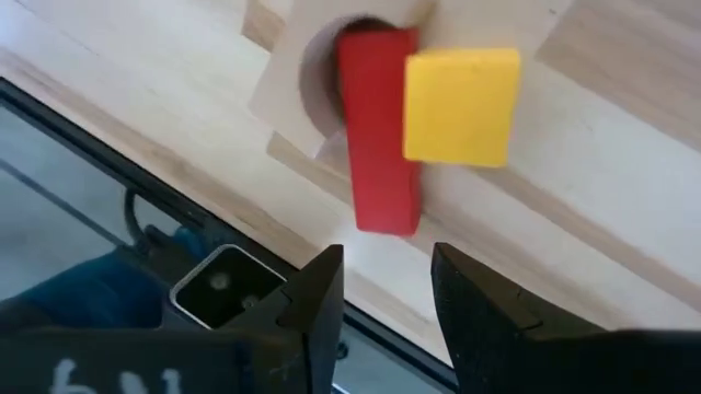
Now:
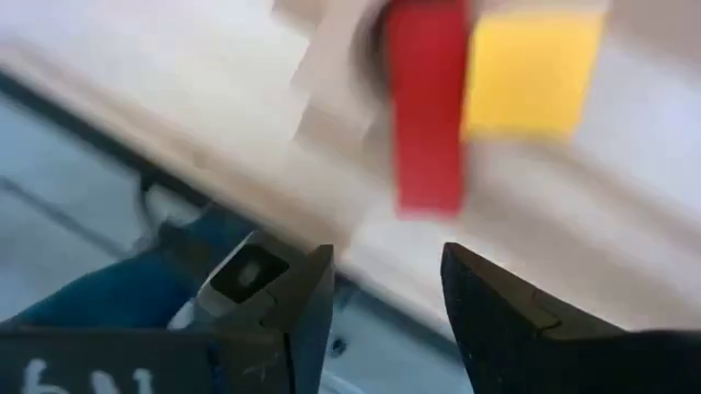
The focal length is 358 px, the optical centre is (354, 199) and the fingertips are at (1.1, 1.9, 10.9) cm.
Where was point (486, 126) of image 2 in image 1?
[424, 158]
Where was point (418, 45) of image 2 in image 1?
[366, 70]
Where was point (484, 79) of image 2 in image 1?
[417, 114]
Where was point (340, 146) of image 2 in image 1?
[304, 163]
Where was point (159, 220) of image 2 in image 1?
[142, 227]
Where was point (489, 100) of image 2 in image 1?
[425, 134]
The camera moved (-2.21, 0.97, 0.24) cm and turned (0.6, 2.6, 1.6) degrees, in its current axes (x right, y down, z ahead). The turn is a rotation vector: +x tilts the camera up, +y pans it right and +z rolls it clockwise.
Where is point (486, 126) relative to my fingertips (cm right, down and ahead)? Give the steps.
Same point in image 1: (424, 158)
Lens distortion: small
Corrected for the turn = (424, 158) rotated by (-0.6, -2.6, -1.6) degrees = (406, 160)
Shift in x = 406 − 486 = -80 px
Pixels from centre = 406 − 354 = 52 px
Depth = (focal length × move right − pixels from centre × move ahead) ÷ shift = (358 × (-2.21) − 52 × 0.24) ÷ (-80) = (-791.18 − 12.48) ÷ (-80) = -803.66 ÷ (-80) = 10.0 cm
Right of the camera = (x − centre x) × depth ÷ focal length = (486 − 354) × 10.0 ÷ 358 = 3.7 cm
Down from the camera = (y − centre y) × depth ÷ focal length = (126 − 199) × 10.0 ÷ 358 = -2.0 cm
From the fingertips = (right, down, depth) − fingertips = (3.7, -2.0, 10.0) − (1.1, 1.9, 10.9) = (2.6, -3.9, -0.9) cm
Between the fingers? no
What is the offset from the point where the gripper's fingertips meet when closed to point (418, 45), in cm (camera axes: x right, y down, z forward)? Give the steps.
Same point in image 1: (366, 70)
Lens distortion: small
Corrected for the turn = (366, 70) rotated by (-0.6, -2.6, -1.6) degrees = (346, 74)
Shift in x = 346 − 418 = -72 px
Pixels from centre = 346 − 354 = -8 px
Depth = (focal length × move right − pixels from centre × move ahead) ÷ shift = (358 × (-2.21) − (-8) × 0.24) ÷ (-72) = (-791.18 − (-1.92)) ÷ (-72) = -789.26 ÷ (-72) = 11.0 cm
Right of the camera = (x − centre x) × depth ÷ focal length = (418 − 354) × 11.0 ÷ 358 = 2.0 cm
Down from the camera = (y − centre y) × depth ÷ focal length = (45 − 199) × 11.0 ÷ 358 = -4.7 cm
From the fingertips = (right, down, depth) − fingertips = (2.0, -4.7, 11.0) − (1.1, 1.9, 10.9) = (0.9, -6.6, 0.1) cm
Between the fingers? no
